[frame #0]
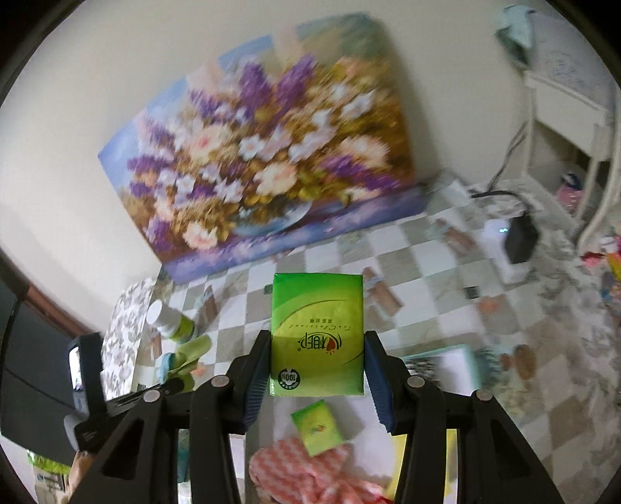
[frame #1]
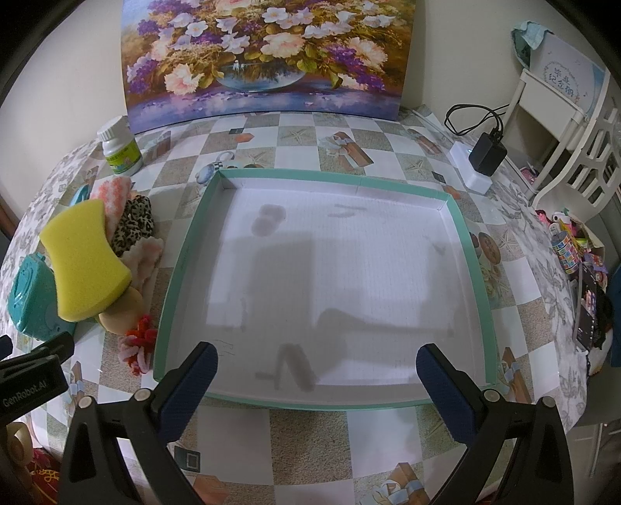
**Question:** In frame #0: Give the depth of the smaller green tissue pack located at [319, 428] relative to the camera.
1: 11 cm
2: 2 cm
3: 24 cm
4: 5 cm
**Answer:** 3

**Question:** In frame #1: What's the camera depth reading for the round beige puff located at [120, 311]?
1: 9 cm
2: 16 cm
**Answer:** 2

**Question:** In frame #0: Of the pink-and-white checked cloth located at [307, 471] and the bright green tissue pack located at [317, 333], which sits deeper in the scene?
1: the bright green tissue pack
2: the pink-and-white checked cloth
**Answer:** 2

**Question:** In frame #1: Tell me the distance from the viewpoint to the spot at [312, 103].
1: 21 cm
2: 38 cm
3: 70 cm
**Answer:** 2

